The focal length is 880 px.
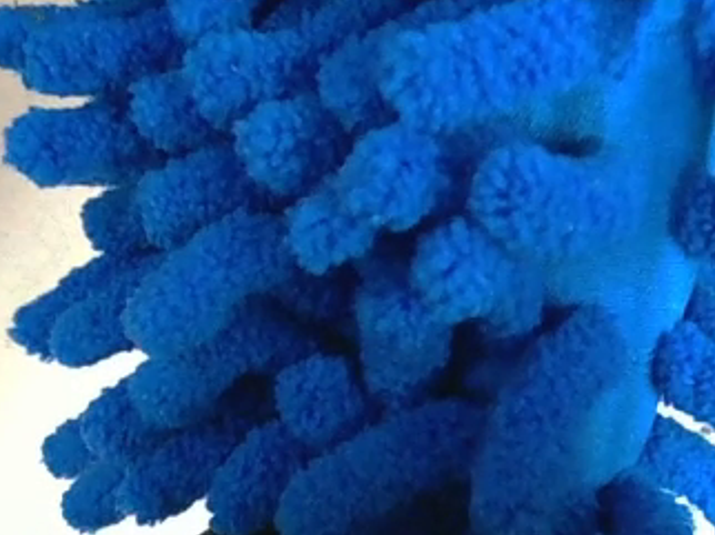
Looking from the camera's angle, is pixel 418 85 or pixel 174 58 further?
pixel 174 58

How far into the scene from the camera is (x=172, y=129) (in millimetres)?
88

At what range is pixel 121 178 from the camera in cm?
9.7

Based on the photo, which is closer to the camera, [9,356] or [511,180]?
[511,180]

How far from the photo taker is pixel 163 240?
8.9 cm

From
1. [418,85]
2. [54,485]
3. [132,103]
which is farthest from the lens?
[54,485]

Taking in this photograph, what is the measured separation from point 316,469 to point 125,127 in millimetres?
41

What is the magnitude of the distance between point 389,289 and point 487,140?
0.016 meters

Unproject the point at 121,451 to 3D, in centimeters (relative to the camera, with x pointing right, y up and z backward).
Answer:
(-2.6, -2.0, -9.7)

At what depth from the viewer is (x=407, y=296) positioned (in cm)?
7.7

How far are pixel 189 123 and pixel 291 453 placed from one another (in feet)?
0.113

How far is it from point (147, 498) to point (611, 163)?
0.060 meters

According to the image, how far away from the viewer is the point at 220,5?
3.28 inches

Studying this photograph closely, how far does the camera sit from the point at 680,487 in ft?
0.281

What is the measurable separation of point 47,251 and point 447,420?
0.359 meters

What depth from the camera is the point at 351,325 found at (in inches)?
3.47

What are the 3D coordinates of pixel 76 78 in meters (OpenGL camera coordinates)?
(-0.029, 0.019, -0.094)

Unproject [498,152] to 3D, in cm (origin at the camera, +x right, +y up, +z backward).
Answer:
(1.1, 0.9, -7.0)

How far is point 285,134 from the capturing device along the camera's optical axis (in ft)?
0.254

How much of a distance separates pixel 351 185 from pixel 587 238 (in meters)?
0.020

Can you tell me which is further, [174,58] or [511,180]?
[174,58]

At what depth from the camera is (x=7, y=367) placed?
40.9cm

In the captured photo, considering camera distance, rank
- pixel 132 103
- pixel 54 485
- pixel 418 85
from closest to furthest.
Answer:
1. pixel 418 85
2. pixel 132 103
3. pixel 54 485
